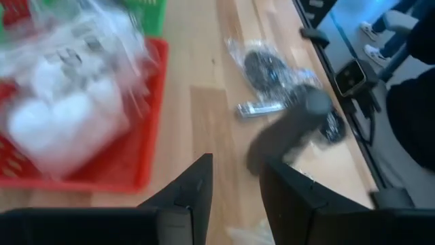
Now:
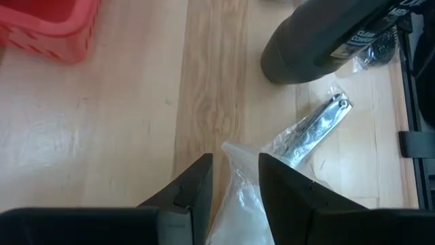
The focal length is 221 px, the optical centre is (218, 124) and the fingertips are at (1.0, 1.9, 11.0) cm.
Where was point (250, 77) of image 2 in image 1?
[240, 176]
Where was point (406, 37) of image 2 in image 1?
[353, 116]
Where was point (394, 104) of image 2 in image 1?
[359, 171]
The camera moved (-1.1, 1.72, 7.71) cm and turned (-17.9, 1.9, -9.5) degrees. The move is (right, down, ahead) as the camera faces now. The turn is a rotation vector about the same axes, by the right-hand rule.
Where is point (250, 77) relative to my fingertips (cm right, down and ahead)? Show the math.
Same point in image 1: (240, 176)
Lens distortion: small
Corrected for the turn = (240, 176) rotated by (17.9, -1.9, 9.5) degrees = (229, 108)
Parallax in y = 108 - 77 = 31 px
Pixels from centre = 108 - 124 = -16 px
Depth = (focal length * move down - pixels from centre * move ahead) / parallax = (221 * 1.72 - (-16) * 7.71) / 31 = (380.12 - (-123.36)) / 31 = 503.48 / 31 = 16.2 cm
Right of the camera = (x - centre x) * depth / focal length = (250 - 218) * 16.2 / 221 = 2.3 cm
Down from the camera = (y - centre y) * depth / focal length = (77 - 124) * 16.2 / 221 = -3.4 cm
Offset = (right, down, depth) - fingertips = (2.3, -3.4, 16.2) - (1.0, 1.9, 11.0) = (1.3, -5.3, 5.2) cm
Would closing now pinch that exact spot? no
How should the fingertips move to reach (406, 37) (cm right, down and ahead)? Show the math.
Same point in image 1: (353, 116)
Lens distortion: small
Corrected for the turn = (353, 116) rotated by (17.9, -1.9, 9.5) degrees = (354, 68)
Parallax in x = 354 - 406 = -52 px
Pixels from centre = 354 - 218 = 136 px
Depth = (focal length * move right - pixels from centre * move ahead) / parallax = (221 * (-1.1) - 136 * 7.71) / (-52) = (-243.1 - 1048.56) / (-52) = -1291.66 / (-52) = 24.8 cm
Right of the camera ~ 21.3 cm
Down from the camera ~ -9.9 cm
Offset = (right, down, depth) - fingertips = (21.3, -9.9, 24.8) - (1.0, 1.9, 11.0) = (20.3, -11.8, 13.8) cm
Would closing now pinch that exact spot? no
